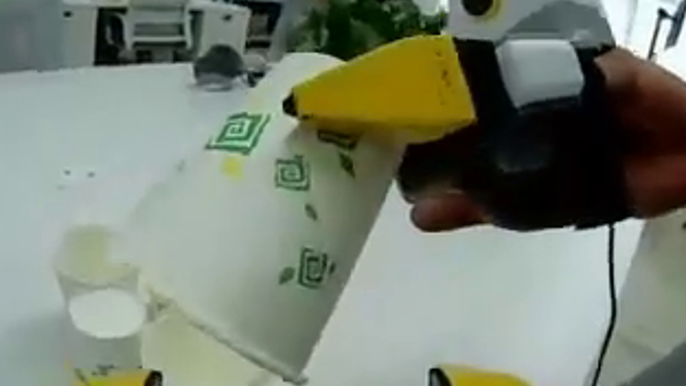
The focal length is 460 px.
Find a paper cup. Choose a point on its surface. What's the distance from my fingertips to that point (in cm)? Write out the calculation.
Where the fingertips would meet: at (285, 335), depth ≈ 12.4 cm
Paper cup: at (250, 235), depth ≈ 10.9 cm
Forward = object depth - fingertip depth = 10.9 - 12.4 = -1.5 cm
Right of the fingertips ≈ -0.8 cm
Down from the fingertips ≈ -3.2 cm
Total distance = √(forward² + right² + down²) = √((-1.5)² + (-0.8)² + (-3.2)²) = 3.6 cm
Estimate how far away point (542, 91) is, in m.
0.129
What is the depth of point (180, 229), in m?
0.110
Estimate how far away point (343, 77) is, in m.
0.117
